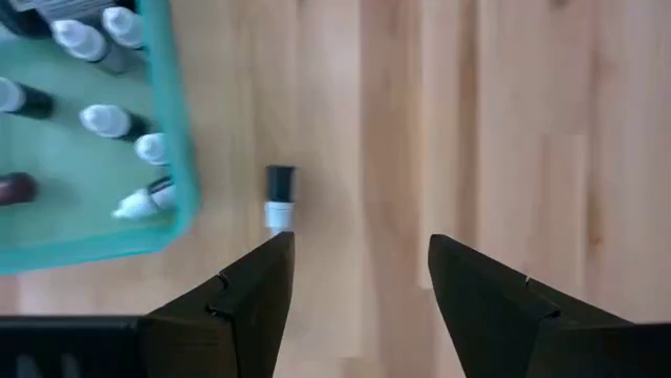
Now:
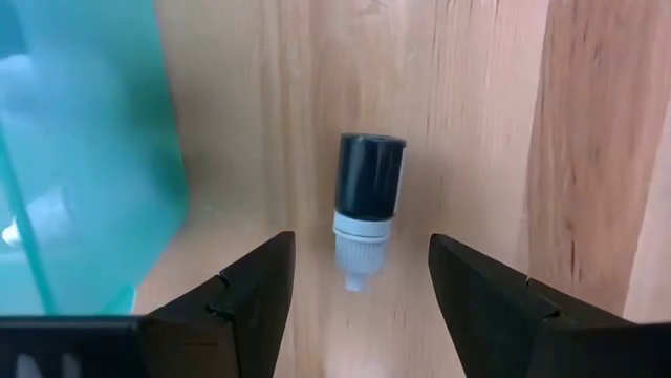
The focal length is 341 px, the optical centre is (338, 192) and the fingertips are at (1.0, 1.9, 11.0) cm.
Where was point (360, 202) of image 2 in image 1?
[275, 191]
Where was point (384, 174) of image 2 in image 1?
[285, 179]
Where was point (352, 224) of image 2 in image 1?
[274, 204]
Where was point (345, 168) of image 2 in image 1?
[270, 180]
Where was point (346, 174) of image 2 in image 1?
[271, 183]
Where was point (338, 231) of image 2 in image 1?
[266, 205]
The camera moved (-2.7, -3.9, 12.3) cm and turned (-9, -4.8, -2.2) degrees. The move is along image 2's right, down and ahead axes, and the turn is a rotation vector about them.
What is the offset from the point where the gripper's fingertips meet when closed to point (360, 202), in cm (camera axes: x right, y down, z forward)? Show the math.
Same point in image 1: (275, 191)
Lens distortion: small
With the camera's turn undone = (275, 191) rotated by (9, 4.8, 2.2) degrees = (305, 135)
Parallax in y = 135 - 202 = -67 px
Pixels from centre = 135 - 192 = -57 px
Depth = (focal length * move down - pixels from centre * move ahead) / parallax = (341 * (-3.9) - (-57) * 12.3) / (-67) = (-1329.9 - (-701.1)) / (-67) = -628.8 / (-67) = 9.4 cm
Right of the camera = (x - centre x) * depth / focal length = (360 - 338) * 9.4 / 341 = 0.6 cm
Down from the camera = (y - centre y) * depth / focal length = (202 - 192) * 9.4 / 341 = 0.3 cm
From the fingertips = (right, down, depth) - fingertips = (0.6, 0.3, 9.4) - (1.0, 1.9, 11.0) = (-0.4, -1.6, -1.6) cm
Between the fingers? no
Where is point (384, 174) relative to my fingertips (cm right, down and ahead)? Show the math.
Same point in image 1: (285, 179)
Lens distortion: small
With the camera's turn undone = (285, 179) rotated by (9, 4.8, 2.2) degrees = (315, 123)
Parallax in x = 315 - 384 = -69 px
Pixels from centre = 315 - 338 = -23 px
Depth = (focal length * move right - pixels from centre * move ahead) / parallax = (341 * (-2.7) - (-23) * 12.3) / (-69) = (-920.7 - (-282.9)) / (-69) = -637.8 / (-69) = 9.2 cm
Right of the camera = (x - centre x) * depth / focal length = (384 - 338) * 9.2 / 341 = 1.2 cm
Down from the camera = (y - centre y) * depth / focal length = (174 - 192) * 9.2 / 341 = -0.5 cm
From the fingertips = (right, down, depth) - fingertips = (1.2, -0.5, 9.2) - (1.0, 1.9, 11.0) = (0.2, -2.4, -1.8) cm
Between the fingers? no
